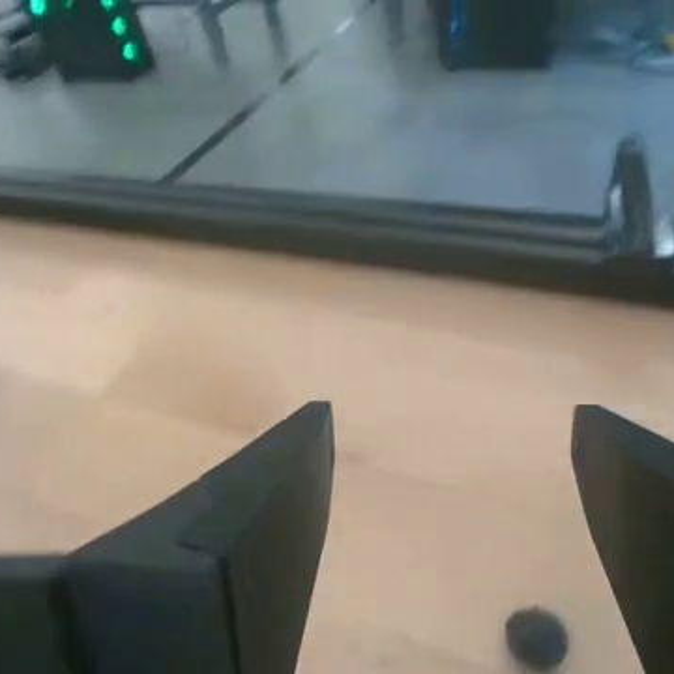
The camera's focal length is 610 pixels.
Question: Lining up with the dark berry at pixel [534, 637] — what's the left/right and up/down move for the gripper (mm)? Answer in JSON. Use signs: + is right and down.
Answer: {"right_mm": 23, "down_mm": 73}

Question: How far must you still advance to be level with the dark berry at pixel [534, 637] (mm)? Answer in JSON.
Answer: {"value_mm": 24}

